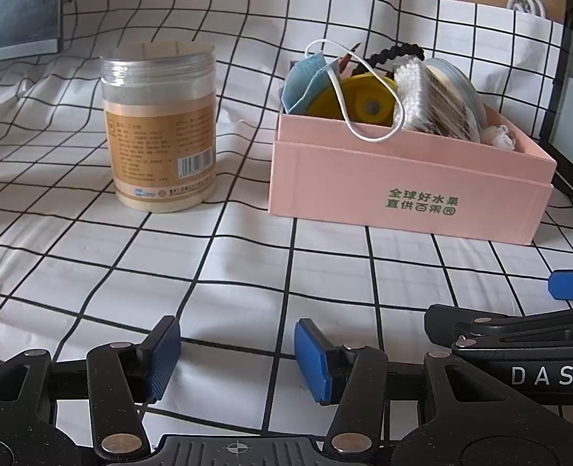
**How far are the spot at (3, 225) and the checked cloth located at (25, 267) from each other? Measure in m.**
Around 0.061 m.

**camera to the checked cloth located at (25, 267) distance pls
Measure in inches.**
Around 7.6 in.

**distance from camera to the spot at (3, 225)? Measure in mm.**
Around 223 mm.

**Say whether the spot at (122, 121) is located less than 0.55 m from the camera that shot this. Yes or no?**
Yes.

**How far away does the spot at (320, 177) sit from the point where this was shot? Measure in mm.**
Around 240 mm.

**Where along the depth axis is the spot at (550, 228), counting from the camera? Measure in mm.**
Around 287 mm.

